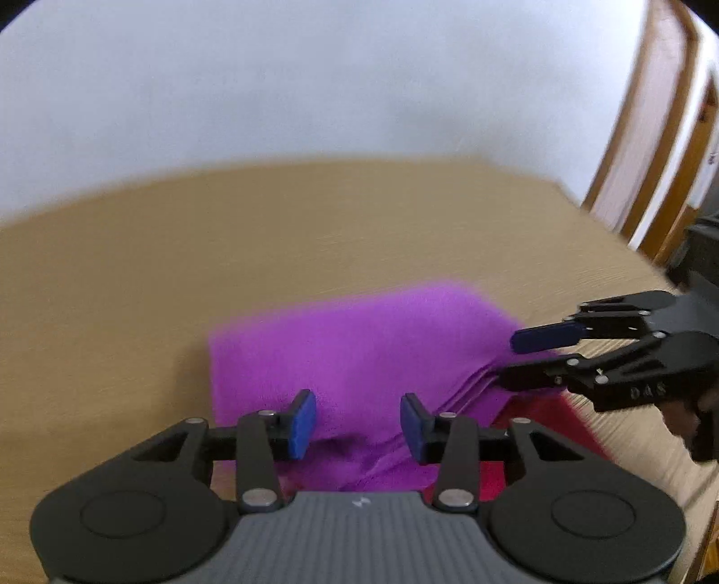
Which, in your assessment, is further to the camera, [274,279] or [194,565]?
[274,279]

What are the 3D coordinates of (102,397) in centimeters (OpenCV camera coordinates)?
(-23.5, 8.3, 23.1)

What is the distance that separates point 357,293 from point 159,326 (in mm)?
225

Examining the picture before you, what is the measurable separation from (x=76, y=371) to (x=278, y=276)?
26.4 centimetres

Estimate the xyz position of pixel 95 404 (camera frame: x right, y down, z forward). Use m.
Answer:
(-0.239, 0.089, 0.224)

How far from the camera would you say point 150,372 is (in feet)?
0.866

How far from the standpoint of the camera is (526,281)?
1.487ft

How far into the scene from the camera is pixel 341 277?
0.404m

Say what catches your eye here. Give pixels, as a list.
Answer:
- folded purple fleece cloth (359,358)

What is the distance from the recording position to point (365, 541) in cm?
4.6

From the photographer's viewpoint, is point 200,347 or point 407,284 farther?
point 407,284

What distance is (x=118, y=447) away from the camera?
202mm

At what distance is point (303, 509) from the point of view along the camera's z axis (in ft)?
0.179

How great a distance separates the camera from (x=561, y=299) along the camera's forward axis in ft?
1.426

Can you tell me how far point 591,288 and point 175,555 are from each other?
620mm

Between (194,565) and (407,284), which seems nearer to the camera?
(194,565)

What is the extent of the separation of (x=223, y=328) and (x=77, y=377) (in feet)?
0.565

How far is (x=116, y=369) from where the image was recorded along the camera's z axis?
0.257m
